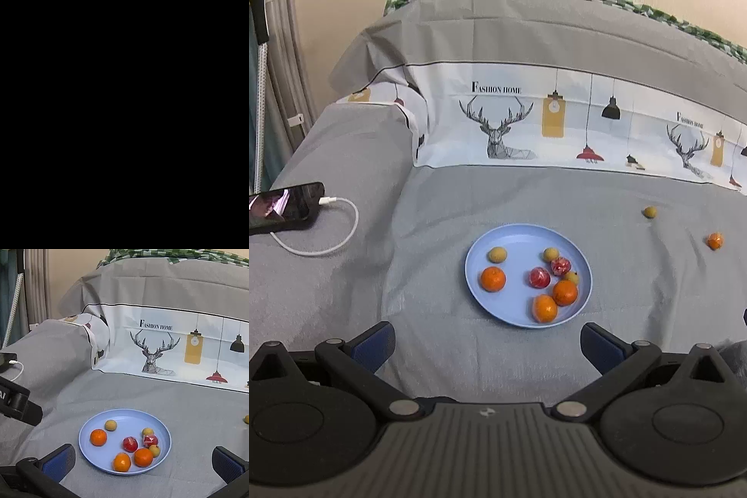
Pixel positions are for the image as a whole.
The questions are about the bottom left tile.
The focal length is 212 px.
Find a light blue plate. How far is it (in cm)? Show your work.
Position in the image: (95, 423)
Edge pixels: (78, 442), (172, 442)
Apparent size = 172 − 78 = 94 px
Physical size ≈ 19.8 cm
Distance = focal length × physical size / apparent size = 212 × 19.8 / 94 = 44.7 cm
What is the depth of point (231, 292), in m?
0.669
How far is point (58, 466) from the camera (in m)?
0.103
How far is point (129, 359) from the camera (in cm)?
80.5
